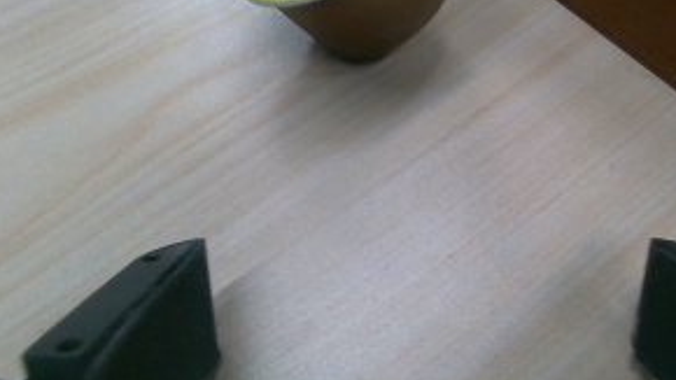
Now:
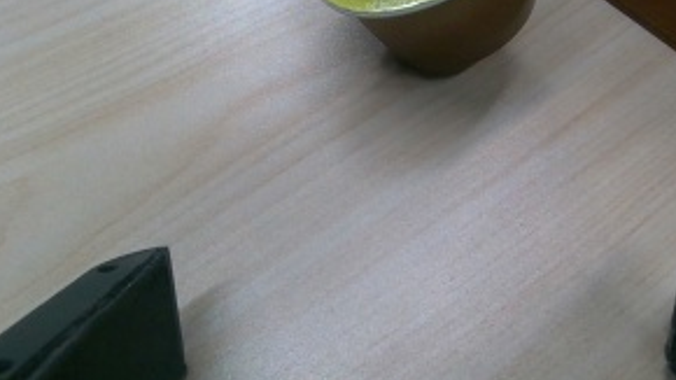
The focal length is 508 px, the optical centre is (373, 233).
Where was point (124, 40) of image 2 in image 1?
[59, 33]
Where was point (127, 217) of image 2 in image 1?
[58, 207]
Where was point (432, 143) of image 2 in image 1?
[355, 127]
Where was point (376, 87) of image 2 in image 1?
[303, 74]
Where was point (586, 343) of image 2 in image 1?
[493, 316]
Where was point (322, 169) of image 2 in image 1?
[248, 155]
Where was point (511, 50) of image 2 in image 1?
[436, 33]
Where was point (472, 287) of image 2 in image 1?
[386, 266]
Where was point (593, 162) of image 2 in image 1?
[510, 142]
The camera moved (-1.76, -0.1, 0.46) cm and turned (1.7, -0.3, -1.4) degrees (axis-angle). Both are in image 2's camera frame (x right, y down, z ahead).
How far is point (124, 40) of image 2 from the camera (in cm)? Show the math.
Match in image 1: (59, 33)
Lens distortion: small
Corrected for the turn = (59, 33) rotated by (-1.7, 0.3, 1.4) degrees = (71, 43)
Shift in x = 71 − 124 = -53 px
Pixels from centre = 71 − 373 = -302 px
Depth = (focal length × move right − pixels from centre × move ahead) ÷ shift = (508 × (-1.76) − (-302) × 0.46) ÷ (-53) = (-894.08 − (-138.92)) ÷ (-53) = -755.16 ÷ (-53) = 14.2 cm
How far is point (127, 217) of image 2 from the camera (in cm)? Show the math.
Match in image 1: (58, 207)
Lens distortion: small
Corrected for the turn = (58, 207) rotated by (-1.7, 0.3, 1.4) degrees = (63, 215)
Shift in x = 63 − 127 = -64 px
Pixels from centre = 63 − 373 = -310 px
Depth = (focal length × move right − pixels from centre × move ahead) ÷ shift = (508 × (-1.76) − (-310) × 0.46) ÷ (-64) = (-894.08 − (-142.6)) ÷ (-64) = -751.48 ÷ (-64) = 11.7 cm
